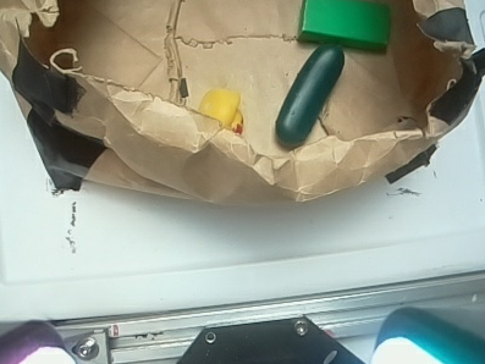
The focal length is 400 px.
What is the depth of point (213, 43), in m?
0.298
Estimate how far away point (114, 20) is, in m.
0.301
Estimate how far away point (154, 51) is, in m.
0.298
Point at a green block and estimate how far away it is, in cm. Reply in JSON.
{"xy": [346, 21], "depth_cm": 28.0}
